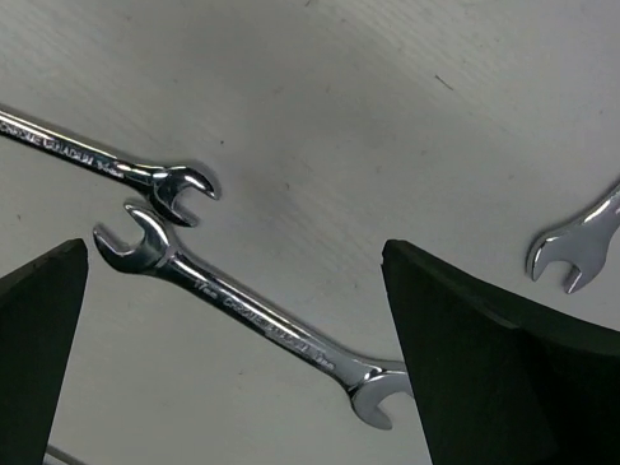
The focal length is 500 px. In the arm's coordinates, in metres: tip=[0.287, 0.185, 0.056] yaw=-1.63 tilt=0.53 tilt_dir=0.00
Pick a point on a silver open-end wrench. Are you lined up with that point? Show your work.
Silver open-end wrench: pixel (581, 241)
Where the gripper would land: (240, 178)
Gap right in the image ≈ 0.152 m
Gap up in the image ≈ -0.028 m
Image right, in the arm's axes = (cos(yaw), sin(yaw)) = (cos(-1.63), sin(-1.63)) = (-0.059, -0.998)
Image up, in the arm's axes = (-sin(yaw), cos(yaw)) = (0.998, -0.059)
Move = gap right × image right + gap up × image up = 0.152 × (-0.059, -0.998) + (-0.028) × (0.998, -0.059) = (-0.037, -0.150) m
Goal = tip + move = (0.287, 0.185) + (-0.037, -0.150) = (0.250, 0.035) m
Length of the move = √((-0.037)² + (-0.150)²) = 0.154 m
Lined up (within 0.02 m)? 0.154 ≥ 0.02, so no
